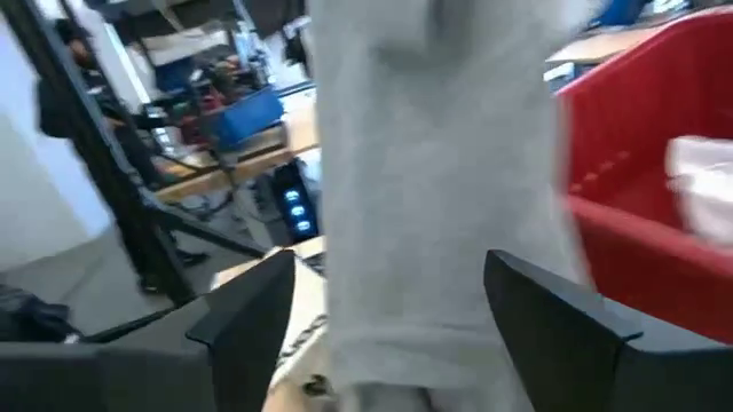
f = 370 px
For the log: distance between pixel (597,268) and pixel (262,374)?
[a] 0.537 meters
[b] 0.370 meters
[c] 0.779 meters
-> b
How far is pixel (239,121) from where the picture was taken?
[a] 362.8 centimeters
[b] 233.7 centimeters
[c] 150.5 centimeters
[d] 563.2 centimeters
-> b
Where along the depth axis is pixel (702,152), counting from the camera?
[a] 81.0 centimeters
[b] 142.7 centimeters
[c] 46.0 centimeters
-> c
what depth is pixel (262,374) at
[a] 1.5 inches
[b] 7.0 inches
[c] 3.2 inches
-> c
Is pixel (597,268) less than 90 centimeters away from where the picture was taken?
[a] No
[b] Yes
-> b
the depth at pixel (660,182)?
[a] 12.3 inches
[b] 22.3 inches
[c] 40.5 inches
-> b
